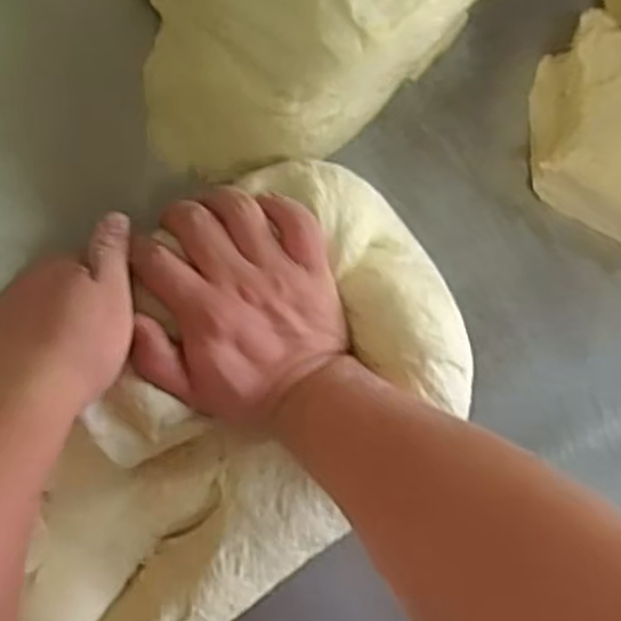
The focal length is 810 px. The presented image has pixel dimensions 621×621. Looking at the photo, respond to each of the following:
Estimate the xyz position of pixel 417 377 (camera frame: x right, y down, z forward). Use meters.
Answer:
(0.059, 0.038, 0.487)

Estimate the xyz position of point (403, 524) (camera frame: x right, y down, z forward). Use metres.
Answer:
(0.038, 0.092, 0.366)

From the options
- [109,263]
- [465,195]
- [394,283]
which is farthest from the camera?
[465,195]

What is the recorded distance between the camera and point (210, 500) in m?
0.499

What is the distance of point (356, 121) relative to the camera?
55.4cm

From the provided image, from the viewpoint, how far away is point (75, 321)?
41.2 cm

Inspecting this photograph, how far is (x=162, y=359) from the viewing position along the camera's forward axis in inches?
17.70

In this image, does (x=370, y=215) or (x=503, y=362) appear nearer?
(x=370, y=215)

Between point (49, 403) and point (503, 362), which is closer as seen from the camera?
point (49, 403)

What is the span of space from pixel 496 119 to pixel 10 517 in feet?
1.385

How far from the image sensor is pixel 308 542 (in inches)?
20.02

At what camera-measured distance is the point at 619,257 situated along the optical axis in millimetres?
609

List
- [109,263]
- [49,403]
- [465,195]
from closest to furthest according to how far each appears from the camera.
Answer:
[49,403]
[109,263]
[465,195]

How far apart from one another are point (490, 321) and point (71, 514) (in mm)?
318

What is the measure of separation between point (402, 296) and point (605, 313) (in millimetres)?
195

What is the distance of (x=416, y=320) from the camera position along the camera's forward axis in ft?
1.602

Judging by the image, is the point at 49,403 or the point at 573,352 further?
the point at 573,352

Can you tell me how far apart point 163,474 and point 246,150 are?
214 millimetres

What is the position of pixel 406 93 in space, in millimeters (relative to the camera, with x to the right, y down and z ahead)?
(64, -152, 574)

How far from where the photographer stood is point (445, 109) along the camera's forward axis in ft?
1.913

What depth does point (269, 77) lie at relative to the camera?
1.569 ft

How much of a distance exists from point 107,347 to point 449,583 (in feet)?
0.660

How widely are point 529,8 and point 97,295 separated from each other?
37.1cm
